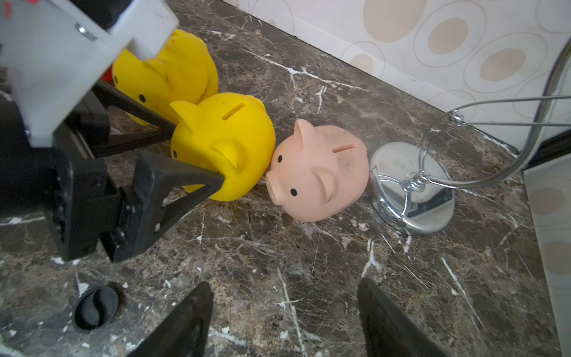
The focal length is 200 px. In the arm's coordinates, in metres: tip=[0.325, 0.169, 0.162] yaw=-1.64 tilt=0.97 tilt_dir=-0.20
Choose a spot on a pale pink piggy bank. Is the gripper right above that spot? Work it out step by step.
Pale pink piggy bank: at (318, 174)
Where the gripper would land: (259, 292)
Error right in the picture ≈ 0.041 m
Error up in the picture ≈ 0.092 m
Picture right, in the arm's axes = (cos(yaw), sin(yaw)) = (cos(-1.64), sin(-1.64)) = (-0.069, -0.998)
Picture up, in the arm's axes = (-sin(yaw), cos(yaw)) = (0.998, -0.069)
Move = error right × picture right + error up × picture up = 0.041 × (-0.069, -0.998) + 0.092 × (0.998, -0.069) = (0.089, -0.047) m
Target = tip + move = (0.325, 0.169) + (0.089, -0.047) = (0.414, 0.122) m
Length of the move = √(0.089² + (-0.047)²) = 0.101 m
Lined up (within 0.02 m)? 0.101 ≥ 0.02, so no
